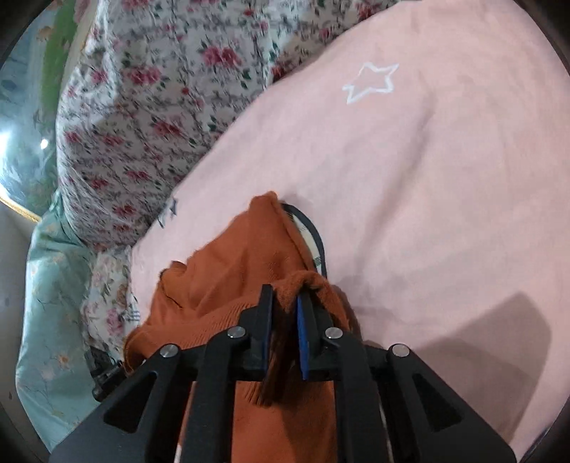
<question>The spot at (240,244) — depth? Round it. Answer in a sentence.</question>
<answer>The spot at (240,244) lies at roughly 0.18 m from the camera.</answer>
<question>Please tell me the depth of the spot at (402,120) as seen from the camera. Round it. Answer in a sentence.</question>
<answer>Seen from the camera, the spot at (402,120) lies at a depth of 0.11 m.</answer>
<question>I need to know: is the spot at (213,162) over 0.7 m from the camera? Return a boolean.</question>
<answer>false</answer>
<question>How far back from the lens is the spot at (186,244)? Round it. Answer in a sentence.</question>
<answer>The distance between the lens and the spot at (186,244) is 0.30 m.</answer>
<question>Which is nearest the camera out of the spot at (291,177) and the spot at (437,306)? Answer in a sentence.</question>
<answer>When the spot at (291,177) and the spot at (437,306) are compared by distance to the camera, the closer is the spot at (437,306).</answer>
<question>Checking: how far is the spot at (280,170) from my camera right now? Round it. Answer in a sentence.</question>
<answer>The distance from the camera to the spot at (280,170) comes out to 0.18 m.</answer>
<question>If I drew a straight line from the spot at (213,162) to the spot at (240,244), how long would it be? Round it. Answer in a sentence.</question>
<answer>Between the spot at (213,162) and the spot at (240,244), the distance is 0.17 m.</answer>
